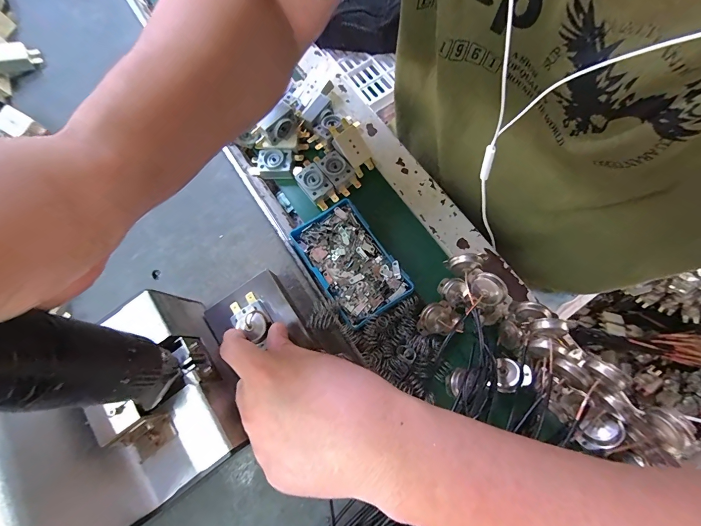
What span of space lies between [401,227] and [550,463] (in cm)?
23.9

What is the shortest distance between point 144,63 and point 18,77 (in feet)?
1.283

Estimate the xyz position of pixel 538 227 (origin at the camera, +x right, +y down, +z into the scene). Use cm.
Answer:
(17.7, -3.3, 31.1)

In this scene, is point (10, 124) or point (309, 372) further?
point (10, 124)

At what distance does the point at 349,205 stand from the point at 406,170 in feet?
0.260

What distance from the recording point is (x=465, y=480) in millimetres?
140

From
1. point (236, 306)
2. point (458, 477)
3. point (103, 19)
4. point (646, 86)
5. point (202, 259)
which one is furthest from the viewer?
point (103, 19)

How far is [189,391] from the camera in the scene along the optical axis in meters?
0.210

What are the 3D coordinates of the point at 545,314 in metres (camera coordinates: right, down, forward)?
(0.157, 0.042, 0.266)

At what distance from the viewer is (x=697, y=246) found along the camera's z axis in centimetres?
19.5

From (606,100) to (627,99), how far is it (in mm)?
10

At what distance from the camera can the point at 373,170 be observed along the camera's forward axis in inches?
14.33

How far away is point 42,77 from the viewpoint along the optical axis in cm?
40.1

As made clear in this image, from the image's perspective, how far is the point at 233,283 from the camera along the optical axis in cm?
31.1

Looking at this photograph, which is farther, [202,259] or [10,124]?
[10,124]

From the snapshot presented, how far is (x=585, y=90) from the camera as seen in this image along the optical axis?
196mm

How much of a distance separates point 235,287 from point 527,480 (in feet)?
0.850

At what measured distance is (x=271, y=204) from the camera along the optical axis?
0.363 meters

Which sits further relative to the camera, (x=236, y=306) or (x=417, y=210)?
(x=417, y=210)

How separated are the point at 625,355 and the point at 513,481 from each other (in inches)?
32.23

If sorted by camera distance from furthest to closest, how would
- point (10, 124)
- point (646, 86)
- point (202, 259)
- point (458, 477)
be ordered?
point (10, 124) → point (202, 259) → point (646, 86) → point (458, 477)

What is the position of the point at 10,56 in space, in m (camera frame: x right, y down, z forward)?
(-0.395, -0.239, 0.383)

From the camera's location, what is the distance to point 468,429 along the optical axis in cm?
15.5
